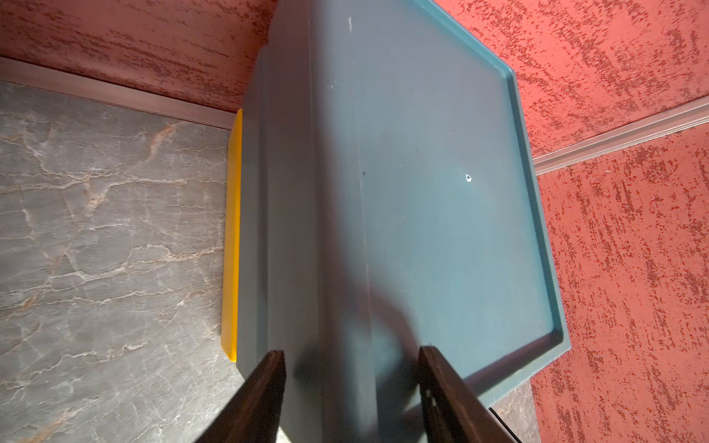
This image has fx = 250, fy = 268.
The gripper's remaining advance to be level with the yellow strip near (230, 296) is 0.10 m.
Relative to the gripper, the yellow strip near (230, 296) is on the left.
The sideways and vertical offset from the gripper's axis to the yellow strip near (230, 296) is 0.11 m to the left and 0.06 m down.
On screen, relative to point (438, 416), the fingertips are higher.
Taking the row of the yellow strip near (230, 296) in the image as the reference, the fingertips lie below it.
